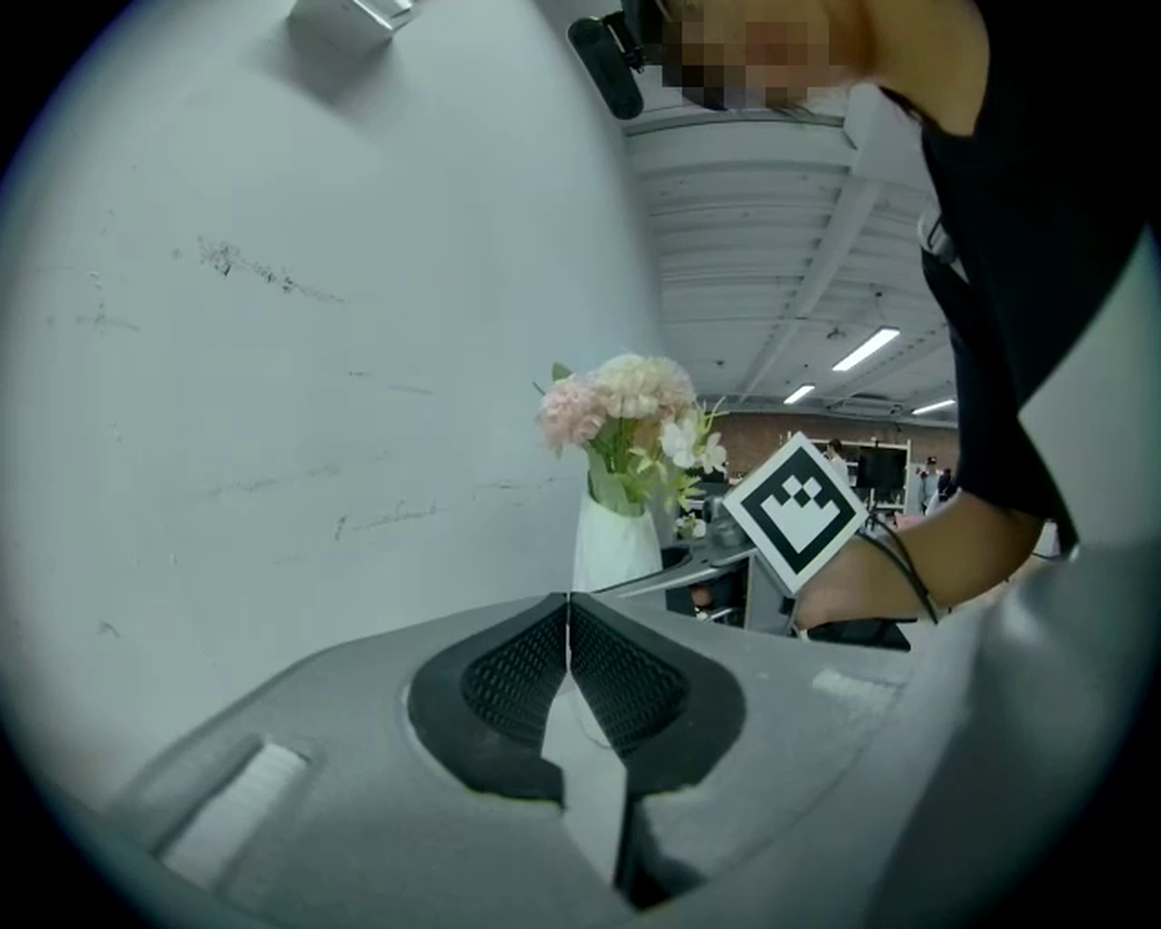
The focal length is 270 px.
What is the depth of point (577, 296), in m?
0.477
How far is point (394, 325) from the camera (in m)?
0.172
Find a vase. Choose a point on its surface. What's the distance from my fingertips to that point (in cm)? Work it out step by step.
Where the fingertips would meet: at (597, 588), depth ≈ 11.0 cm
Vase: at (619, 550), depth ≈ 18.7 cm
Ahead = object depth - fingertip depth = 18.7 - 11.0 = 7.7 cm
Right of the fingertips ≈ 2.1 cm
Down from the fingertips ≈ 0.9 cm
Straight-line distance = √(ahead² + right² + down²) = √(7.7² + 2.1² + 0.9²) = 8.0 cm
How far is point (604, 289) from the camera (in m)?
0.623
